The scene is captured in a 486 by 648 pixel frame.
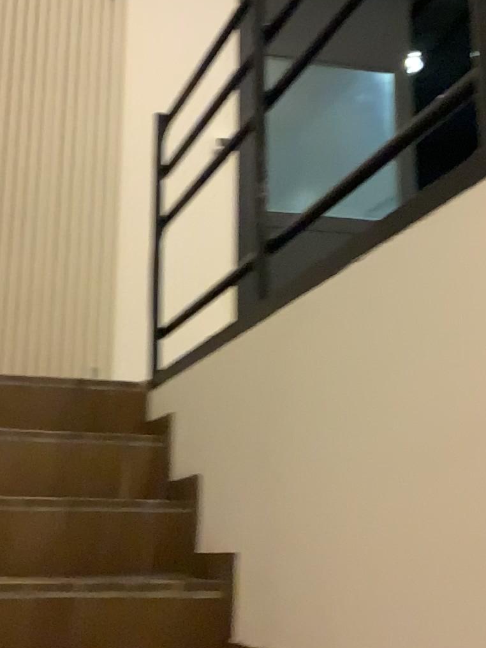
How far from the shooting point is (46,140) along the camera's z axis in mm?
4384

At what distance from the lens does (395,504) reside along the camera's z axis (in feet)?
5.05

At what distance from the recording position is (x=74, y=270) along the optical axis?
4.26 meters

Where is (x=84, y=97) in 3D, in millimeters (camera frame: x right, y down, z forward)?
(-695, -990, 4469)

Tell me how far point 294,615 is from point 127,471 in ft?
3.02

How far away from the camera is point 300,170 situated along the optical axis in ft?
15.1

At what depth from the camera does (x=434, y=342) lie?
4.89 feet

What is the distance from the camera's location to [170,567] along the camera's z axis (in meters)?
2.42

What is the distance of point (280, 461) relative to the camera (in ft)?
6.46

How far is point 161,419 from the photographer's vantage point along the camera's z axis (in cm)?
292

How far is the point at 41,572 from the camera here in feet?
7.58

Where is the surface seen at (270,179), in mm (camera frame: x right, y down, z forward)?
(125, -645, 4536)

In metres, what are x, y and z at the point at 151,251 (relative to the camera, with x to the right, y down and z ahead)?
(-0.29, -0.23, 3.22)
